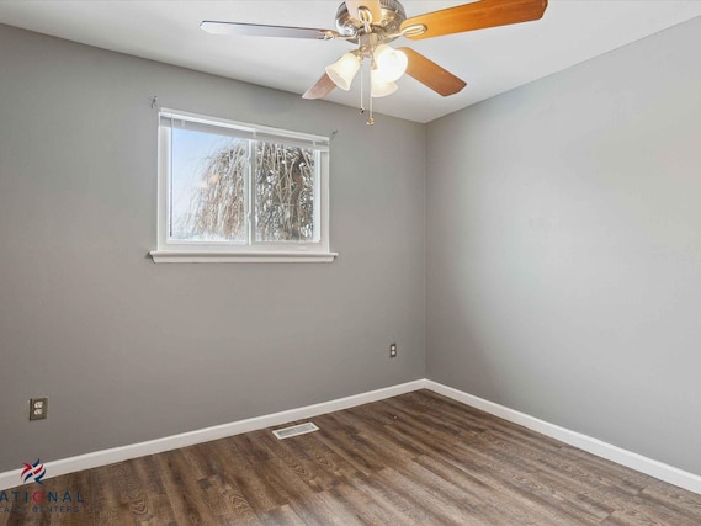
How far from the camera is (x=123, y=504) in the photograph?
6.75 feet

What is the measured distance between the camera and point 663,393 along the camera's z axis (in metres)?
2.20

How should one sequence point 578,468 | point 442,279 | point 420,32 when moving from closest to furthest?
point 420,32
point 578,468
point 442,279

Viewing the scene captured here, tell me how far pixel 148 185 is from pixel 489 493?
2.58 m

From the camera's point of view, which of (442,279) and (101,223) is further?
(442,279)

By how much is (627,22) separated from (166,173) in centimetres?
272

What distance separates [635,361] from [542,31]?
1.90 metres

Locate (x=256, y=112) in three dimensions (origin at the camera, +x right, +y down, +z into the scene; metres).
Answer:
(-0.65, -1.05, 2.95)

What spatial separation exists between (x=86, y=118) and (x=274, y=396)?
6.85ft

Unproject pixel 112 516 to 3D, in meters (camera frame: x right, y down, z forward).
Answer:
(-1.09, 1.16, 1.96)

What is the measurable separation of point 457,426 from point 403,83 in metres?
2.43

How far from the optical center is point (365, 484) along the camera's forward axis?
222 centimetres

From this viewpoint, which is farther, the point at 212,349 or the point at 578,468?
the point at 212,349

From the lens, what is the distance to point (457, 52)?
96.2 inches

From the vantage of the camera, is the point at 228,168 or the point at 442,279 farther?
the point at 442,279

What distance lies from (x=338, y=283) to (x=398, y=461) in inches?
53.6

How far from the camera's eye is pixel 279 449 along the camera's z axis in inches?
103

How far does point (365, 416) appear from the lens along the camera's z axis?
3.13 metres

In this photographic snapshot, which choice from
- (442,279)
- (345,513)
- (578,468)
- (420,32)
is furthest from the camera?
(442,279)

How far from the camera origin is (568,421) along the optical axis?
8.71 ft

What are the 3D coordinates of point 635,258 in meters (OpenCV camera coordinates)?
(1.61, -0.03, 2.31)

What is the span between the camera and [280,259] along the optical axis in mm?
3007

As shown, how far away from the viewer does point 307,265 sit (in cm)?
314
